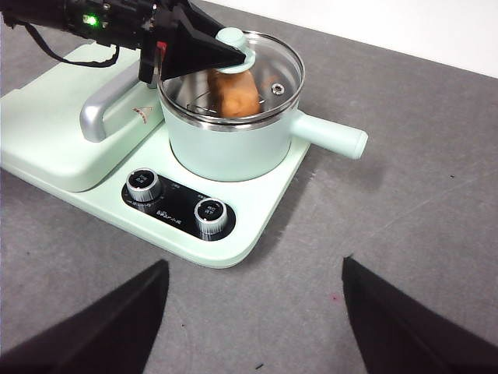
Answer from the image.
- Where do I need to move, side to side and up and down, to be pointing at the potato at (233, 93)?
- 2.3 cm left, 2.9 cm up.
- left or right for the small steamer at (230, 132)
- Left.
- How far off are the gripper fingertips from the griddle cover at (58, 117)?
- ~38.2 cm.
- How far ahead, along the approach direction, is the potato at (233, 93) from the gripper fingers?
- ~28.1 cm.
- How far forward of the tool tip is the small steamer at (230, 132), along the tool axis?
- ~23.4 cm.
